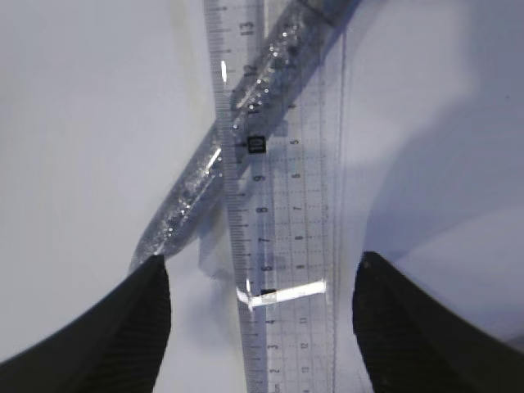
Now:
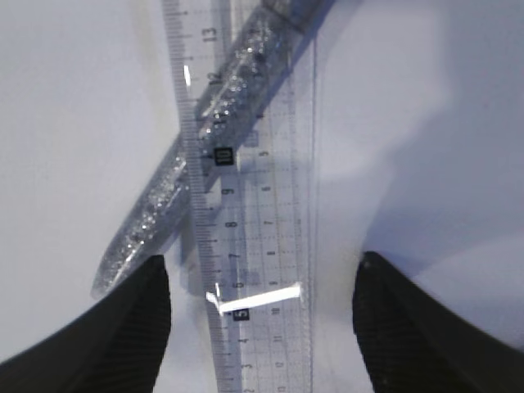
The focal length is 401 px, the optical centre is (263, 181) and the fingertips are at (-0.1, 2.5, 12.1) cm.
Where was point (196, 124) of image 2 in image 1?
[231, 113]
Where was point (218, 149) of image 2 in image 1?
[251, 138]
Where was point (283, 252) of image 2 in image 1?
[310, 237]
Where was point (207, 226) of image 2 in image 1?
[239, 211]
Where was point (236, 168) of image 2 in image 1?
[267, 156]
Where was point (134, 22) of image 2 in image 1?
[174, 18]
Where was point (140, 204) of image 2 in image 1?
[176, 190]
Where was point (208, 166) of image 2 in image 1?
[241, 154]
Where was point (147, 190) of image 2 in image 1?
[183, 177]
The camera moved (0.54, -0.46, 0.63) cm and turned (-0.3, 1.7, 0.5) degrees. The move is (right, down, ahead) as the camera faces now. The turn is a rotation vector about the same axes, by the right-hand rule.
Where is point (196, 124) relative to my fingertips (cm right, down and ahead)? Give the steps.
In image 1: (231, 113)
Lens distortion: small
Corrected for the turn = (231, 113) rotated by (0.3, -1.7, -0.5) degrees = (218, 111)
Shift in x = 218 - 196 = 22 px
Pixels from centre = 218 - 263 = -45 px
Depth = (focal length · move right - pixels from centre · move ahead) / shift = (401 · 0.54 - (-45) · 0.63) / 22 = (216.54 - (-28.35)) / 22 = 244.89 / 22 = 11.1 cm
Right of the camera = (x - centre x) · depth / focal length = (196 - 263) · 11.1 / 401 = -1.9 cm
Down from the camera = (y - centre y) · depth / focal length = (124 - 181) · 11.1 / 401 = -1.6 cm
From the fingertips = (right, down, depth) - fingertips = (-1.9, -1.6, 11.1) - (-0.1, 2.5, 12.1) = (-1.8, -4.1, -1.0) cm
If I closed now, would that point be between the fingertips? no
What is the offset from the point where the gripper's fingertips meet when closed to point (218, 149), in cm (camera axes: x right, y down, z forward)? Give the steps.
In image 1: (251, 138)
Lens distortion: small
Corrected for the turn = (251, 138) rotated by (0.3, -1.7, -0.5) degrees = (239, 136)
Shift in x = 239 - 218 = 21 px
Pixels from centre = 239 - 263 = -24 px
Depth = (focal length · move right - pixels from centre · move ahead) / shift = (401 · 0.54 - (-24) · 0.63) / 21 = (216.54 - (-15.12)) / 21 = 231.66 / 21 = 11.0 cm
Right of the camera = (x - centre x) · depth / focal length = (218 - 263) · 11.0 / 401 = -1.2 cm
Down from the camera = (y - centre y) · depth / focal length = (149 - 181) · 11.0 / 401 = -0.9 cm
From the fingertips = (right, down, depth) - fingertips = (-1.2, -0.9, 11.0) - (-0.1, 2.5, 12.1) = (-1.1, -3.4, -1.1) cm
If I closed now, would that point be between the fingertips? no
